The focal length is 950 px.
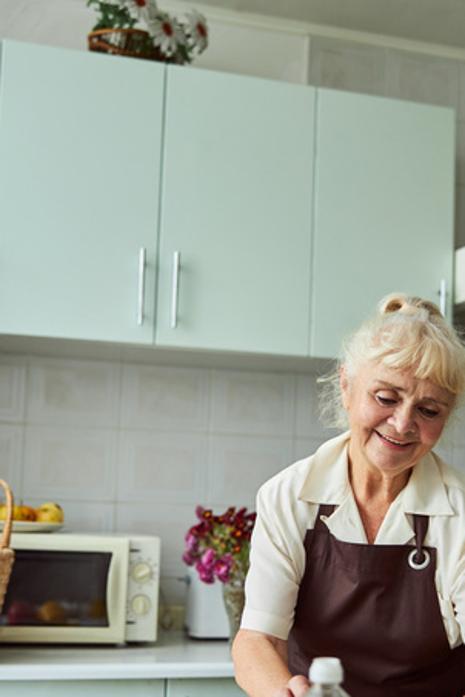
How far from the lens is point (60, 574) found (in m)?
2.44

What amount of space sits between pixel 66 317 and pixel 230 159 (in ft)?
2.05

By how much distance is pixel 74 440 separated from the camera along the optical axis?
283cm

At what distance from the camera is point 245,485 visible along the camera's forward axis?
2.92m

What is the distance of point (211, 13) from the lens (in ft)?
10.1

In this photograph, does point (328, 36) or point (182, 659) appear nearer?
point (182, 659)

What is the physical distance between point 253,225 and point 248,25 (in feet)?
2.81

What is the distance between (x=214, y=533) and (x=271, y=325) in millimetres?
584

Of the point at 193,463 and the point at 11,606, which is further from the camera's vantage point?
the point at 193,463

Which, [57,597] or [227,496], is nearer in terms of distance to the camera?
[57,597]

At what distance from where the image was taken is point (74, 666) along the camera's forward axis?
2182 mm

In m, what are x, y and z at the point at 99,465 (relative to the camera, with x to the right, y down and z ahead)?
(-0.40, 0.35, 2.83)

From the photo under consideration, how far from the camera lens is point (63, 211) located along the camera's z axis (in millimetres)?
2508

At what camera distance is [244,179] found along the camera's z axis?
2.63 metres

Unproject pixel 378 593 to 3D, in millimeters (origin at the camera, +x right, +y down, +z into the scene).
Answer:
(256, 431, 1634)

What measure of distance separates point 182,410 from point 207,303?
47cm

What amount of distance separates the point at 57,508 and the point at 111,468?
0.33m

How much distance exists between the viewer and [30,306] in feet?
8.09

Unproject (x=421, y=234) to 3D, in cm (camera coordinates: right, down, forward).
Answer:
(54, -33, 273)

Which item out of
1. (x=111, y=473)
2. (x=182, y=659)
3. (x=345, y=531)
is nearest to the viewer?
(x=345, y=531)

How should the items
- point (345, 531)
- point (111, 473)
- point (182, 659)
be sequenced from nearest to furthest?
point (345, 531), point (182, 659), point (111, 473)

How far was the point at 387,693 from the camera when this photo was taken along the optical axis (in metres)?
1.63

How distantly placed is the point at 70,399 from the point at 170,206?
26.5 inches
